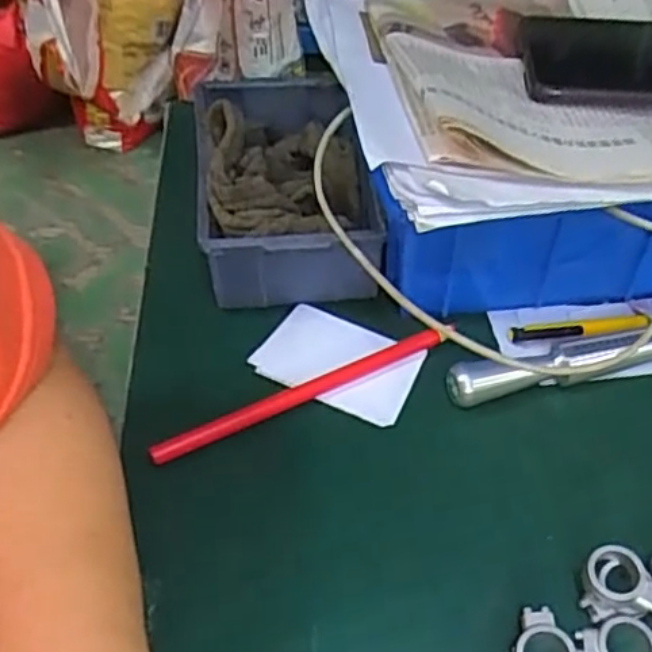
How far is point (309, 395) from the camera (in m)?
0.39
